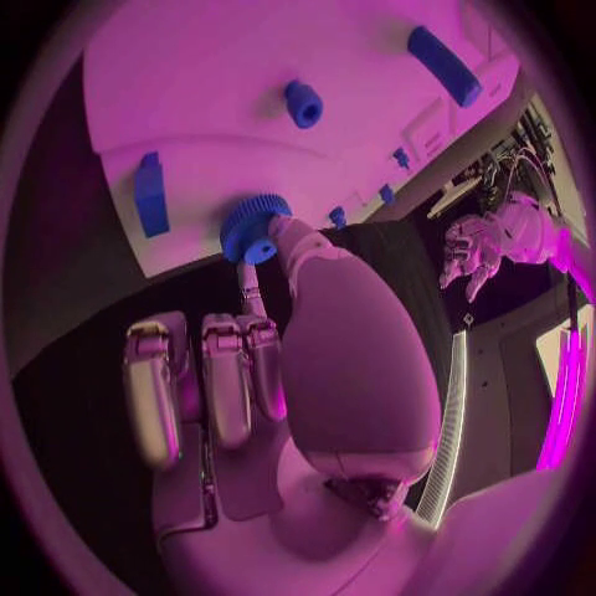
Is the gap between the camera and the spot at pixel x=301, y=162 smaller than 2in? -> Nope.
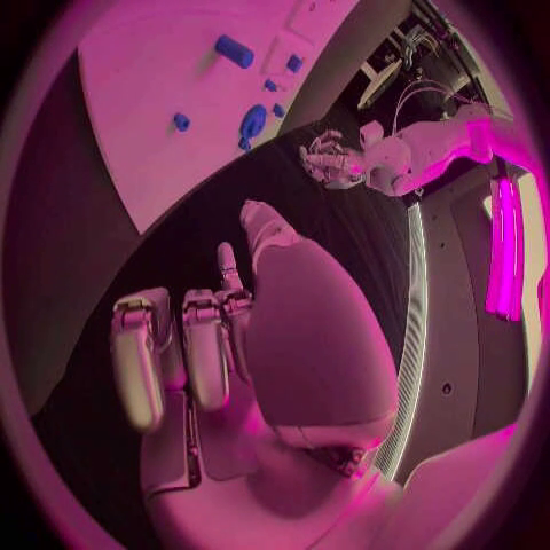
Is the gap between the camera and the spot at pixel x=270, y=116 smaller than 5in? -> Nope.
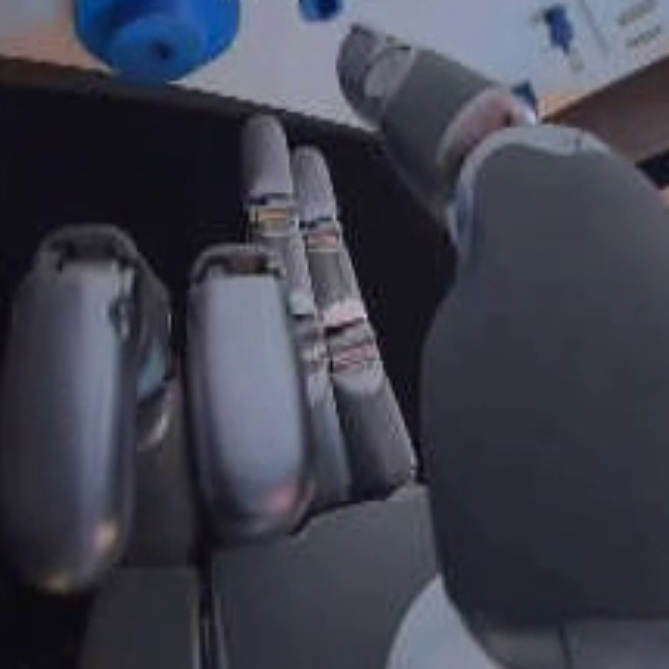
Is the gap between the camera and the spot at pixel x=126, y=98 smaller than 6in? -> Nope.
